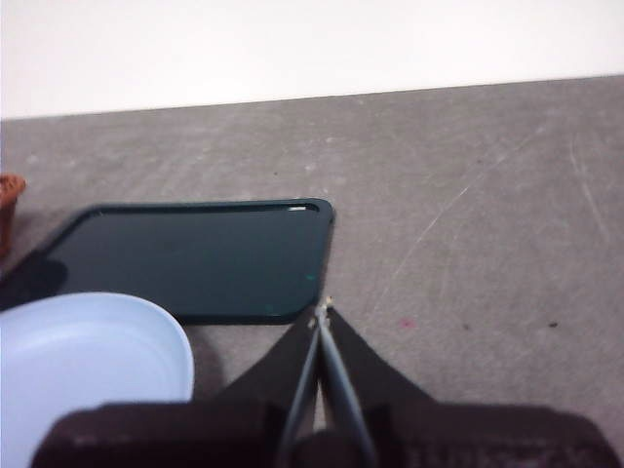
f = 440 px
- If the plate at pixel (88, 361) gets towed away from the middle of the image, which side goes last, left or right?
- right
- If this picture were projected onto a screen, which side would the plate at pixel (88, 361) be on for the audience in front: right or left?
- left
